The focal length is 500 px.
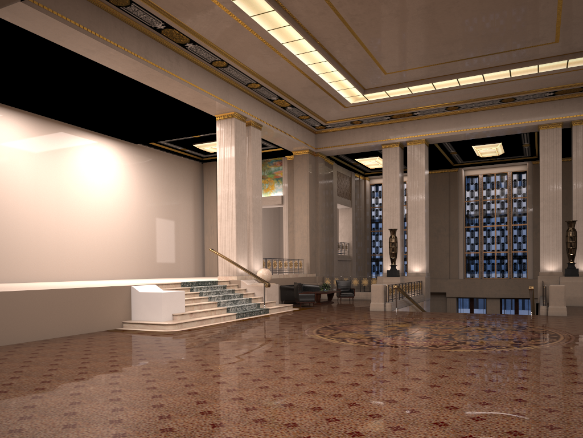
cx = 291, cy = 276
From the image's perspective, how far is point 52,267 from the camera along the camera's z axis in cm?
1657

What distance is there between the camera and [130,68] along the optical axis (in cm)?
1249

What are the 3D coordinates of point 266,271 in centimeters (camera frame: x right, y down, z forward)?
(-81, -16, 1599)

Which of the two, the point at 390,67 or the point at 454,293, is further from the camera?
the point at 454,293

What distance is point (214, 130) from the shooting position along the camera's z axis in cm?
1815

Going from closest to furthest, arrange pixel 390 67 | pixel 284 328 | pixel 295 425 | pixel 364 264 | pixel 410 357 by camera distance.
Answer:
pixel 295 425, pixel 410 357, pixel 284 328, pixel 390 67, pixel 364 264

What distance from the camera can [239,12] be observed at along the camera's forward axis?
38.5 feet

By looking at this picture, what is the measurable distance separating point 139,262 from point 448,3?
46.5 ft

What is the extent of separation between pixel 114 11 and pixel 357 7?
5599mm

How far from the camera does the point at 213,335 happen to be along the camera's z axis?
1010cm

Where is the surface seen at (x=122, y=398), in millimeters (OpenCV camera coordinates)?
(-1747, 1253, 5173)

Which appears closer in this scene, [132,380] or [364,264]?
[132,380]

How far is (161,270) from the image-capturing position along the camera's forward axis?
21375mm

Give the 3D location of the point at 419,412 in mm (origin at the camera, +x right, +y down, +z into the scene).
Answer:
(1163, 1229, 4563)

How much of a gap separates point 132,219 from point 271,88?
764 centimetres

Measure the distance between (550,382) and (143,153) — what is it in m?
18.3

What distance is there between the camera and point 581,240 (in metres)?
17.5

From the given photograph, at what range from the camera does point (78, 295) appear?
1044 centimetres

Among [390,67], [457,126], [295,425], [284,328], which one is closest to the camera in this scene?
[295,425]

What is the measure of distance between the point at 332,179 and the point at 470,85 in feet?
27.3

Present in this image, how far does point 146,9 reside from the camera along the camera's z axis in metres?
11.4

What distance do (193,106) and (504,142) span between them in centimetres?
1318

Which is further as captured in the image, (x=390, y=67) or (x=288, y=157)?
(x=288, y=157)
